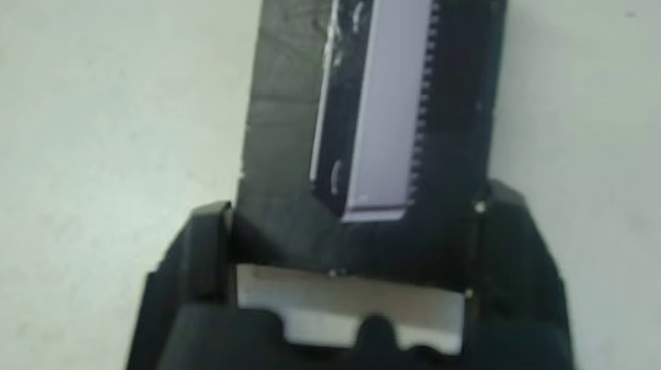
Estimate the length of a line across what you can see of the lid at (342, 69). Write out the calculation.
Physical size ≈ 5.7 cm
Endpoints: (256, 58), (494, 90)
Apparent size = √((494 − 256)² + (90 − 58)²) = 240 px
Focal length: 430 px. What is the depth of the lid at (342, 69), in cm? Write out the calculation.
Distance = focal length × physical size ÷ apparent size = 430 × 5.7 ÷ 240 = 10.2 cm
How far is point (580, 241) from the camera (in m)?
0.124
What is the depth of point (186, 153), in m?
0.136
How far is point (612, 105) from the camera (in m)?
0.137
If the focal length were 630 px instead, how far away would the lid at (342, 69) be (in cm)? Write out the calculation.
Distance = focal length × physical size ÷ apparent size = 630 × 5.7 ÷ 240 = 15.0 cm
